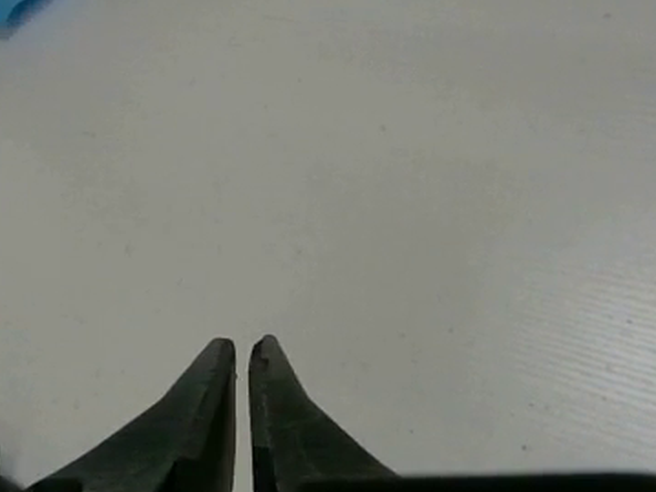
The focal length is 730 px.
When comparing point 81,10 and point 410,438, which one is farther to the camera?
point 81,10

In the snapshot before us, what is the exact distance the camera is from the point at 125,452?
0.280ft

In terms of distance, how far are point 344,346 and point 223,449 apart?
9.21 inches

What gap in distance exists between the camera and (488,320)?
31.0 cm

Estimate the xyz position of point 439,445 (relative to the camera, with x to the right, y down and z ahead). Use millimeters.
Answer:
(45, 81, 298)

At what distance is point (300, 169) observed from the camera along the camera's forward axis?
361mm

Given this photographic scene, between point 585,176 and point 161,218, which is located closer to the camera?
point 585,176

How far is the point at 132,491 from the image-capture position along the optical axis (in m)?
0.07

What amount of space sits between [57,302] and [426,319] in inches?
7.68

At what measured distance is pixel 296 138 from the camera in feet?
1.21

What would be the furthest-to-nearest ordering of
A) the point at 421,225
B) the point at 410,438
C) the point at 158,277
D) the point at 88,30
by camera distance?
the point at 88,30
the point at 158,277
the point at 421,225
the point at 410,438

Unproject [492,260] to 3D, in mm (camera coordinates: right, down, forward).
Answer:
(70, 7, 319)

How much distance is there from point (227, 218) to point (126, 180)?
0.226 feet

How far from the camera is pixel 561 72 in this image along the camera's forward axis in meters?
0.34

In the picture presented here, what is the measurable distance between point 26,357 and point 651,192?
0.31 metres

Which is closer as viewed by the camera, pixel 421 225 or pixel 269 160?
pixel 421 225

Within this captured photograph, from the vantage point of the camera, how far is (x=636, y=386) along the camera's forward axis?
287mm

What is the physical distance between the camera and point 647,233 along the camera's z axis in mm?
306

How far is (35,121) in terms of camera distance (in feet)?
1.39

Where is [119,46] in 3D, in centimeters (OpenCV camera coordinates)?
(-12.5, -12.0, 42.8)

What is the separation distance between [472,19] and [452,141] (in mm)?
68

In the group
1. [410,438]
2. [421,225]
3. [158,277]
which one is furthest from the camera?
[158,277]

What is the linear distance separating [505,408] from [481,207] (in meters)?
0.09
